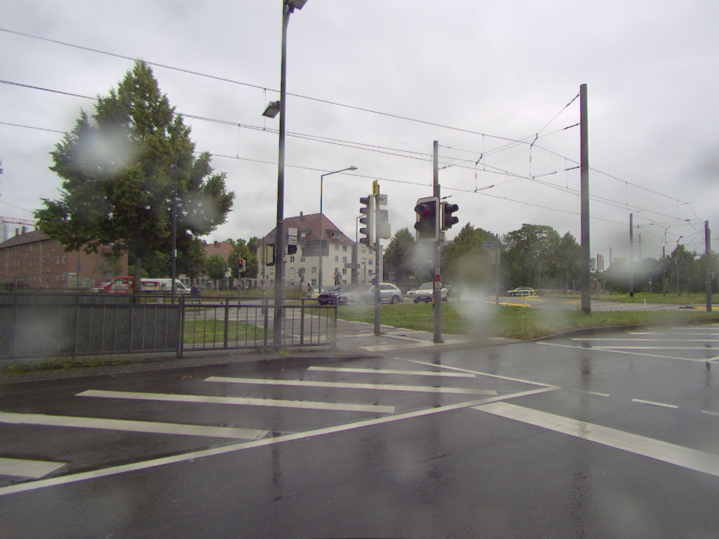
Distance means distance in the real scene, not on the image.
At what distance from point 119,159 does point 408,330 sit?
20.6 meters

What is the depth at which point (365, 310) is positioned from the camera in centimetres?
1974

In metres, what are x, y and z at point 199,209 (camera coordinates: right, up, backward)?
(-11.45, 4.12, -31.83)

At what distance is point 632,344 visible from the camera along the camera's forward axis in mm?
9321

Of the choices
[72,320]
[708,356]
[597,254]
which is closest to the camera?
[72,320]

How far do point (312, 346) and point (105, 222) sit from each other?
23419 millimetres

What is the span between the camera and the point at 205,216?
3174 cm

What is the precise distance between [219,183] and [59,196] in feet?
30.4

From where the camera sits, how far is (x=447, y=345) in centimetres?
925

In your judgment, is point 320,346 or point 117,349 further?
point 320,346

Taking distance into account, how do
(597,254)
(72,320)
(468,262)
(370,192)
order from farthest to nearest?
(468,262) → (597,254) → (370,192) → (72,320)

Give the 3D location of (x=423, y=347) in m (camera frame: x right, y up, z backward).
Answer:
(1.29, -1.53, -8.96)

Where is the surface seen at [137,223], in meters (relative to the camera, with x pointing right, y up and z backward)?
(-14.29, 2.87, -28.61)

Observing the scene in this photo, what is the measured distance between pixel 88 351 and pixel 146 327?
0.81 metres

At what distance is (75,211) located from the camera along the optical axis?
2685 centimetres

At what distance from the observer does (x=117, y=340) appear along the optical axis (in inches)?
263

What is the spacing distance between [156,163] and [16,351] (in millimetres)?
22155

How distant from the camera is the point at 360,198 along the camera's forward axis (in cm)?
1224

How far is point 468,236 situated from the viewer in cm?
7680

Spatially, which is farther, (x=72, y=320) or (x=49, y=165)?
(x=49, y=165)

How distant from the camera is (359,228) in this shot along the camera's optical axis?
39.4 ft

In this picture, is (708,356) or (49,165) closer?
(708,356)

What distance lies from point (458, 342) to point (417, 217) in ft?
9.37
